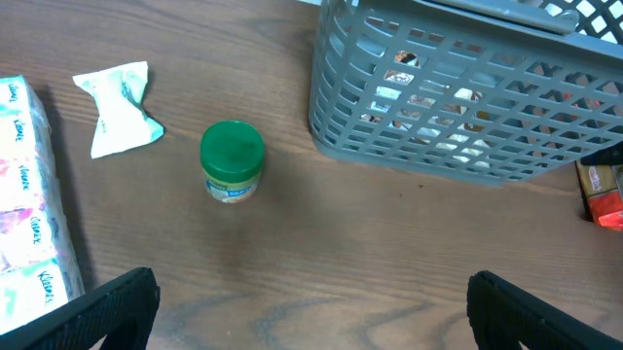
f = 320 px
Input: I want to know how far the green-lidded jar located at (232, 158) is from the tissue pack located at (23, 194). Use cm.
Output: Roughly 19.0 cm
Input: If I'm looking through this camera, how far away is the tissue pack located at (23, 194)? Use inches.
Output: Roughly 11.3 in
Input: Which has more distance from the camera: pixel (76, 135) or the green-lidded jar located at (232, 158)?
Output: Pixel (76, 135)
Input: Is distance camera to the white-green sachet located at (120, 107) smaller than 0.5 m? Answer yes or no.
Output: Yes
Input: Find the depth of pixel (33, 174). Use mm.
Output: Roughly 299 mm
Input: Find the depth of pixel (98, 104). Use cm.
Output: Roughly 36.2 cm
